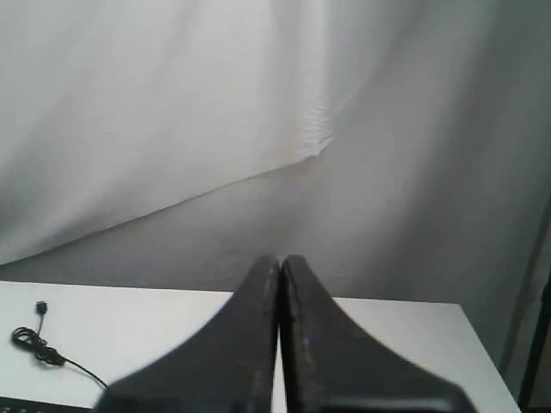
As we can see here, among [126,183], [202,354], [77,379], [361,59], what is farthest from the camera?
[126,183]

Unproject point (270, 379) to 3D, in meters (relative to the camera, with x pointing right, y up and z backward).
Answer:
(-0.001, -0.027, -0.061)

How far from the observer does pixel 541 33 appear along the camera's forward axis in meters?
0.766

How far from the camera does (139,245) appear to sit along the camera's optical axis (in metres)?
0.962

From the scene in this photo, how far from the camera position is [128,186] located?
0.911 m

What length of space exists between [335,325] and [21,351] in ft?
2.131

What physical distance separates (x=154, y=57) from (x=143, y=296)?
439 millimetres

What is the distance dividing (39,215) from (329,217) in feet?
2.090

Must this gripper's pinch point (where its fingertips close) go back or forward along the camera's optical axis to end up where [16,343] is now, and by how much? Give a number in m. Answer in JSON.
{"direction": "forward", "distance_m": 0.479}

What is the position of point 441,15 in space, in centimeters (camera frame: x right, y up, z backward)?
(29.7, 31.0, -76.4)

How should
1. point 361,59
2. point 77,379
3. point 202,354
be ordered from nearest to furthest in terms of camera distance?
1. point 202,354
2. point 77,379
3. point 361,59

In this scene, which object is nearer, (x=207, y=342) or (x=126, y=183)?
(x=207, y=342)

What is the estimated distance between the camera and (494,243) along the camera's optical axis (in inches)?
37.42

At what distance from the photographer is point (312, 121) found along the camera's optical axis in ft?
2.762

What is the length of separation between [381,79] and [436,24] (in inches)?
5.10

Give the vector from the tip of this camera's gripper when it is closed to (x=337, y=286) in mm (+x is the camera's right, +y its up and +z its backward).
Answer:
(146, -191, -868)

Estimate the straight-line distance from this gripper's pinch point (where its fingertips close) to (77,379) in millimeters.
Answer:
532

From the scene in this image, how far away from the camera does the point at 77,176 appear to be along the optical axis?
35.64 inches

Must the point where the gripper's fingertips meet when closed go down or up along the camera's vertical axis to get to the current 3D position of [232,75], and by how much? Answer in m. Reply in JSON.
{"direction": "up", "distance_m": 0.252}

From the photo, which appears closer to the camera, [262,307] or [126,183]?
[262,307]

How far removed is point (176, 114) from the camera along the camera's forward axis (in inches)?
33.29

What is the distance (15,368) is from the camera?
1.814 ft

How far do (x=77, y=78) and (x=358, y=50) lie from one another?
54.0cm

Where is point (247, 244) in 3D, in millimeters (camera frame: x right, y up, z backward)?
(-61, -124, -954)

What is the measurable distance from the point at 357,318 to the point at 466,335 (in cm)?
16.0

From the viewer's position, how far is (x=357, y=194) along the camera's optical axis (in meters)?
0.904

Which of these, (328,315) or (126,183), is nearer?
(328,315)
